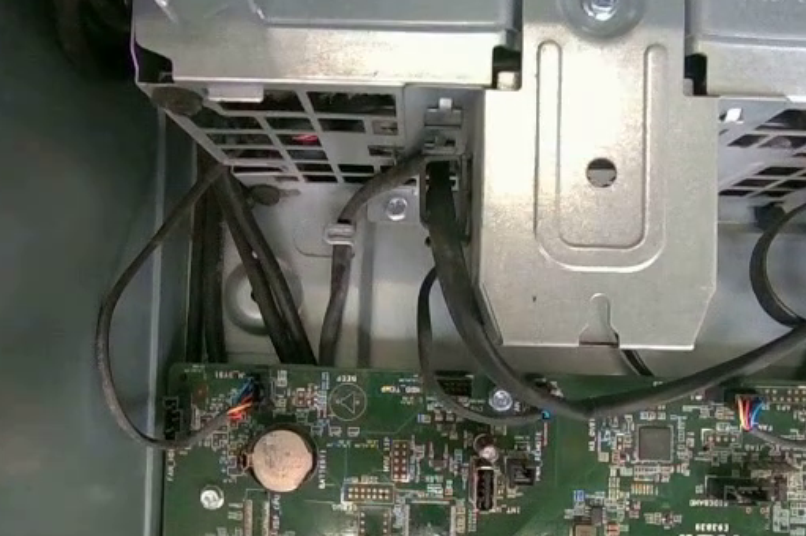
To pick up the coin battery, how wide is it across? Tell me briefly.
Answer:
Looks like 2.2 cm.
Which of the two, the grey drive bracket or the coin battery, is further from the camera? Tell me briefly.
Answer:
the coin battery
